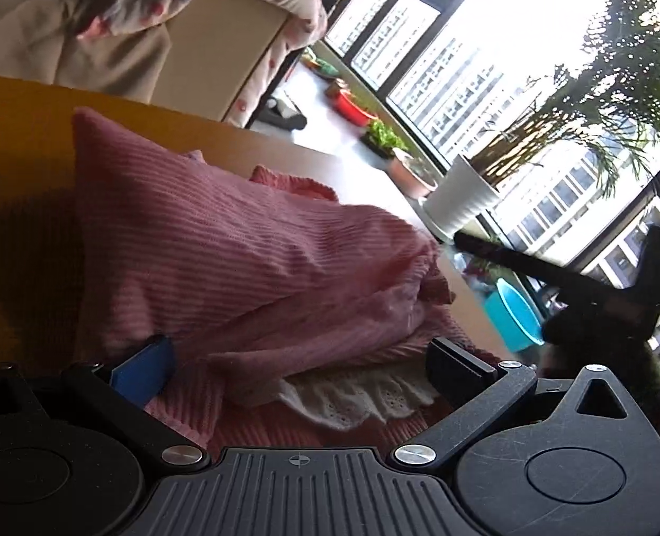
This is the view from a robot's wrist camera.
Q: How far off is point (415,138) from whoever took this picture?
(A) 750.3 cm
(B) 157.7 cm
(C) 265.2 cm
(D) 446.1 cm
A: (C)
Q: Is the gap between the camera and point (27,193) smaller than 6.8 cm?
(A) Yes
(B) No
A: (B)
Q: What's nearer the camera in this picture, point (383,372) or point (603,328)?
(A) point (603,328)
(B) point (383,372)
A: (B)
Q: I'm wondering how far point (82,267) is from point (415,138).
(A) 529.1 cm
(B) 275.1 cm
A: (B)
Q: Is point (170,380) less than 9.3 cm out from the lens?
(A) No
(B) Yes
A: (A)
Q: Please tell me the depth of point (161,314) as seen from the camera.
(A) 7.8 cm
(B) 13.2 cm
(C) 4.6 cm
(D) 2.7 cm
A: (B)
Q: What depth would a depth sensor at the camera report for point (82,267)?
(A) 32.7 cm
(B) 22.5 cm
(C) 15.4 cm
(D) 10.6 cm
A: (C)
